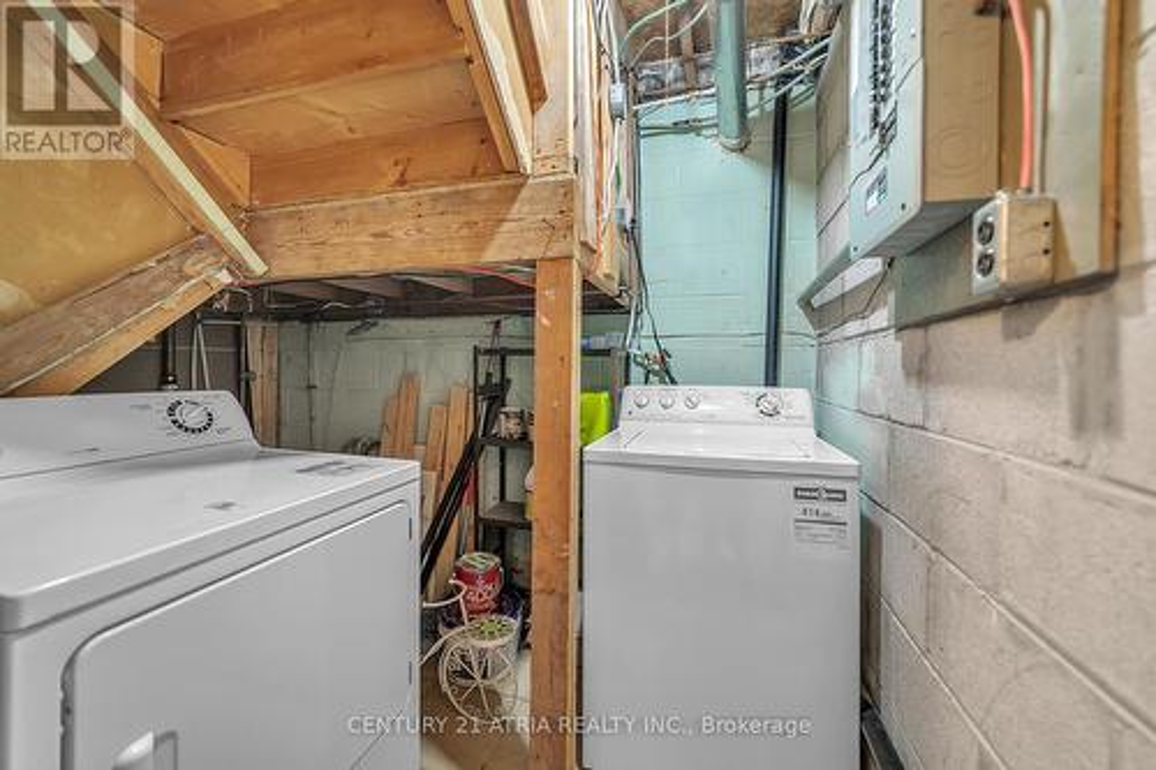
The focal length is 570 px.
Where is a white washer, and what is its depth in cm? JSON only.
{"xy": [717, 586], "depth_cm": 134.9}
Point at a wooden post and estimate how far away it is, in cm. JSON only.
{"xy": [553, 514], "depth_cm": 133.8}
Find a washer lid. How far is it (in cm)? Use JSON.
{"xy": [722, 449], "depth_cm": 148.6}
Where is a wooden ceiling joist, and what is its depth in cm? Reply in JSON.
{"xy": [419, 230], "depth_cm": 141.7}
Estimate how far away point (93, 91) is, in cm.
121.3
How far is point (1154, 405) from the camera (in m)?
0.666
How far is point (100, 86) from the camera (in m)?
1.186
